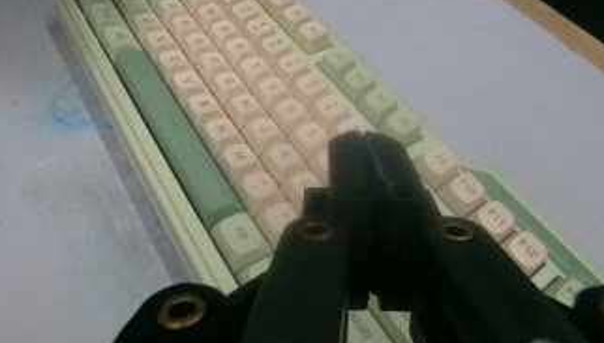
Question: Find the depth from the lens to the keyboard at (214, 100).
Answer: I'd say 21.3 centimetres.

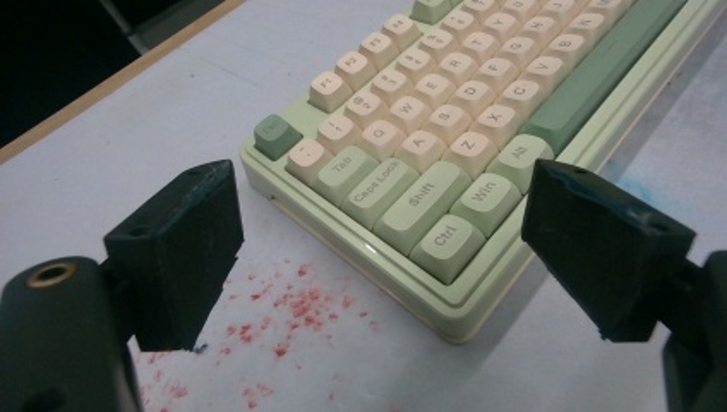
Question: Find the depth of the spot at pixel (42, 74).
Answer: I'd say 134.0 centimetres.

